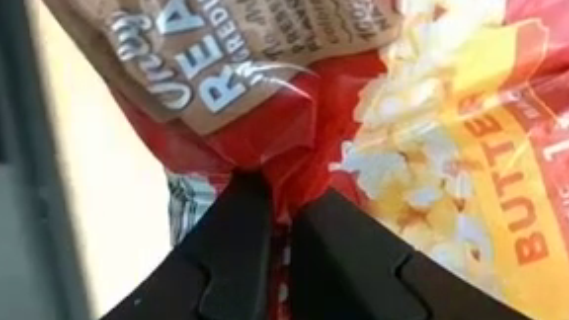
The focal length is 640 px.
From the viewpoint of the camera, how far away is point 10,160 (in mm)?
241

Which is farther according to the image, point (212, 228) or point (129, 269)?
point (129, 269)

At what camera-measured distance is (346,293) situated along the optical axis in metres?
0.071

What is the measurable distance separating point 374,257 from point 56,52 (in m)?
0.193

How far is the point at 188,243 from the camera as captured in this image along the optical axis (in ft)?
0.252

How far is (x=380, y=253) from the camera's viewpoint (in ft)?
0.250

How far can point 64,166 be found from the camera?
0.245 metres

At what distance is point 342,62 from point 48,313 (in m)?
0.206

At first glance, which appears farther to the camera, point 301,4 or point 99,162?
point 99,162

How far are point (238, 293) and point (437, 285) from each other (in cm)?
2.1

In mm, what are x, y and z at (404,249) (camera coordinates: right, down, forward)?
(14, 10, 78)

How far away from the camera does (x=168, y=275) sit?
6.9cm

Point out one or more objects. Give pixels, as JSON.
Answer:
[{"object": "red crinkly plastic popcorn bag", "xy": [390, 81]}]

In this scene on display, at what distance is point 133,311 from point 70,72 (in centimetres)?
19.3

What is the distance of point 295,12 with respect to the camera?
0.297 ft

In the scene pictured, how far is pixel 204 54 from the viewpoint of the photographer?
0.090 meters

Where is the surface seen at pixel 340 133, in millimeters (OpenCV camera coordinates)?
(8, -4, 98)

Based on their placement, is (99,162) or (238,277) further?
(99,162)
